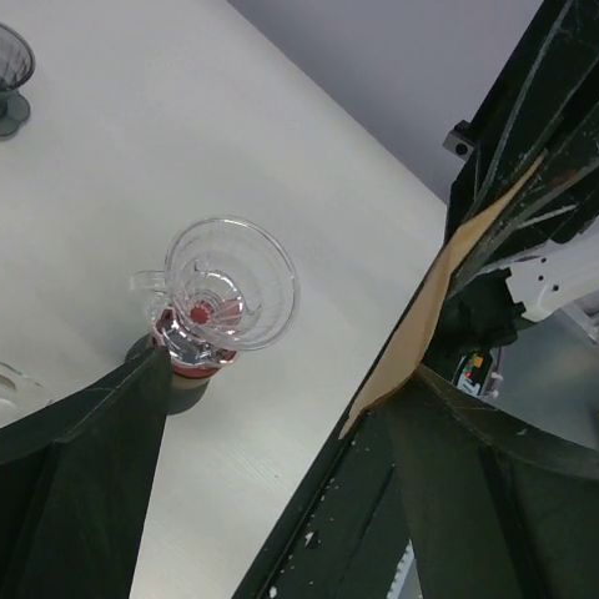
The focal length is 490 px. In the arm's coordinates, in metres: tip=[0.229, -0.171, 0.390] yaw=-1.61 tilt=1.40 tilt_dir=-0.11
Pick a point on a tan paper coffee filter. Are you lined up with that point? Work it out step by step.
Tan paper coffee filter: at (407, 346)
Where the gripper would land if lowered vertically: (121, 502)
Gap right in the picture ≈ 0.027 m
Gap up in the picture ≈ -0.002 m
Picture right, in the arm's axes = (cos(yaw), sin(yaw)) = (cos(-1.61), sin(-1.61)) = (-0.039, -0.999)
Picture up, in the arm's axes = (-sin(yaw), cos(yaw)) = (0.999, -0.039)
Move = gap right × picture right + gap up × picture up = 0.027 × (-0.039, -0.999) + (-0.002) × (0.999, -0.039) = (-0.003, -0.027) m
New position = tip + move = (0.229, -0.171) + (-0.003, -0.027) = (0.226, -0.198) m
Length of the move = √((-0.003)² + (-0.027)²) = 0.027 m
Lined up (within 0.02 m)? 0.027 ≥ 0.02, so no
